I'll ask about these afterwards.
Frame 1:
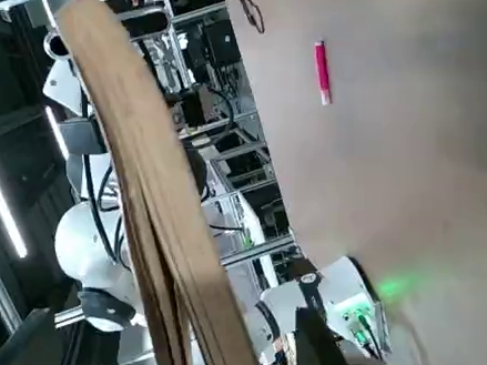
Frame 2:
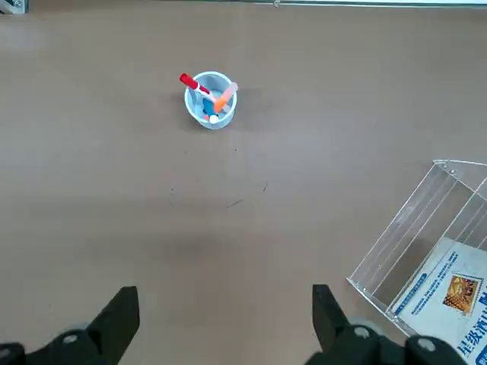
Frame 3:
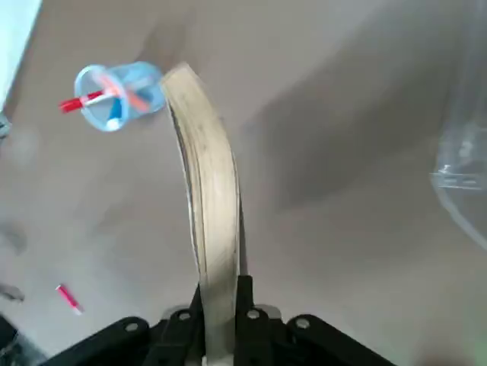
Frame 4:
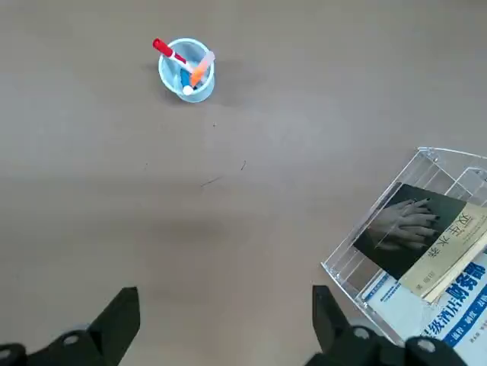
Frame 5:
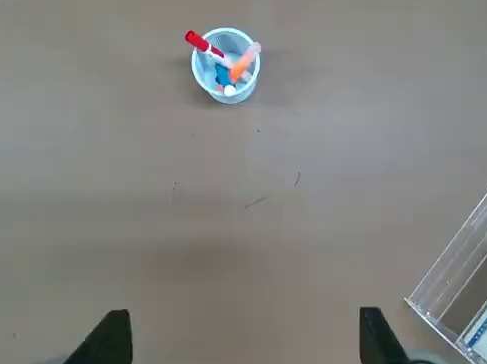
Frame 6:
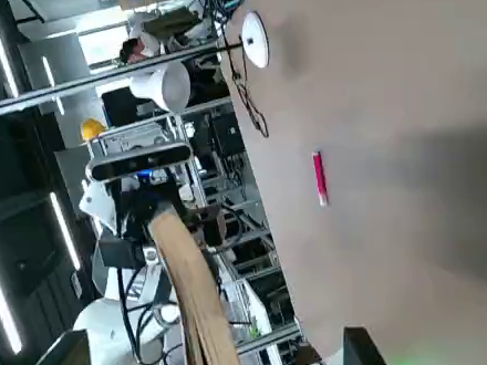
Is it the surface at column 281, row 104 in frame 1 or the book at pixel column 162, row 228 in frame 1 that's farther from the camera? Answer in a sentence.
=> Ranking the surface at column 281, row 104 in frame 1 and the book at pixel column 162, row 228 in frame 1 by depth, the farther comes out as the surface at column 281, row 104 in frame 1.
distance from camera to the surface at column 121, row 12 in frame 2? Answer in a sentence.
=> The estimated depth of the surface at column 121, row 12 in frame 2 from the camera is 0.599 m.
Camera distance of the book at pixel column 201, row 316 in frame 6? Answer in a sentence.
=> The distance between the lens and the book at pixel column 201, row 316 in frame 6 is 0.207 m.
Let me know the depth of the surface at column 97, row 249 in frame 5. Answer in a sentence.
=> From the lens, the surface at column 97, row 249 in frame 5 is about 0.637 m away.
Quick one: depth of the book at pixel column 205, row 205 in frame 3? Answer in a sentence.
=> The depth of the book at pixel column 205, row 205 in frame 3 is 0.121 m.
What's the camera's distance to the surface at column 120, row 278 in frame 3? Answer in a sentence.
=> In camera coordinates, the surface at column 120, row 278 in frame 3 has a depth of 0.824 m.
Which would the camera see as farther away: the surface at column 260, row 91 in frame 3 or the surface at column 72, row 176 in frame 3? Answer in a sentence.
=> When the surface at column 260, row 91 in frame 3 and the surface at column 72, row 176 in frame 3 are compared by camera distance, the farther is the surface at column 72, row 176 in frame 3.
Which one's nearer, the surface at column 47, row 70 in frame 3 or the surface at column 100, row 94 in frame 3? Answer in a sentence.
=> Between the surface at column 47, row 70 in frame 3 and the surface at column 100, row 94 in frame 3, the one closer to the camera is the surface at column 100, row 94 in frame 3.
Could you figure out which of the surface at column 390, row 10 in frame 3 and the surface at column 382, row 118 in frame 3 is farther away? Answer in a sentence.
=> Comparing the surface at column 382, row 118 in frame 3 and the surface at column 390, row 10 in frame 3, the more distant object is the surface at column 382, row 118 in frame 3.
